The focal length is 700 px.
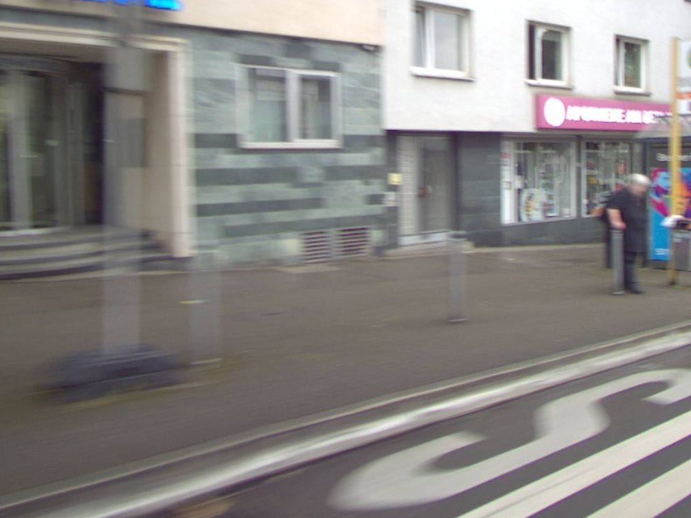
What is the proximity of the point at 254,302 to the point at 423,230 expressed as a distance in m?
6.83

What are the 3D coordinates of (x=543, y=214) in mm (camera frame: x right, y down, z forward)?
(4817, -1047, 16849)

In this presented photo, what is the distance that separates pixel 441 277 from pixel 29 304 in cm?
566

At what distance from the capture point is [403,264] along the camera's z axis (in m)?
11.9

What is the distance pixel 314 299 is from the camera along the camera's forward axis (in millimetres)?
8328

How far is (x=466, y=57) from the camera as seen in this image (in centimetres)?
1404

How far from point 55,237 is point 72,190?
2.05m

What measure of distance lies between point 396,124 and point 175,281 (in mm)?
5414

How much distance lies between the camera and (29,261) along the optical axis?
30.7ft

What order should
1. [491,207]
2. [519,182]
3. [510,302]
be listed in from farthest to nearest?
[519,182] > [491,207] > [510,302]

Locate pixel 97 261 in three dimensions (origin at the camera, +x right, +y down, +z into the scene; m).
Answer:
(-3.44, 0.02, 9.78)

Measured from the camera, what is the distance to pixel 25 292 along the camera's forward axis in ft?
27.1

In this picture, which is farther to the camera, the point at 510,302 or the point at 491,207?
the point at 491,207

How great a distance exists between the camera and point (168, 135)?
1048 cm

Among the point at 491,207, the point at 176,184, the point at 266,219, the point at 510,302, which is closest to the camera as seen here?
the point at 510,302

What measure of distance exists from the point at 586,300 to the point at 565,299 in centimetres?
26

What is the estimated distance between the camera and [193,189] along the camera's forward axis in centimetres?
1061

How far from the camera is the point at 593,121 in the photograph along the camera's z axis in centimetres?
1621

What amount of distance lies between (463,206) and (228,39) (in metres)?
6.37

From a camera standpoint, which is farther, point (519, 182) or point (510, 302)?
point (519, 182)

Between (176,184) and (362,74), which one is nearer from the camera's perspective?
(176,184)

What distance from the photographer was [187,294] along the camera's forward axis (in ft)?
28.4

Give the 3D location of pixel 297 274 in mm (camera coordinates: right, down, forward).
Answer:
(-710, 212, 10420)
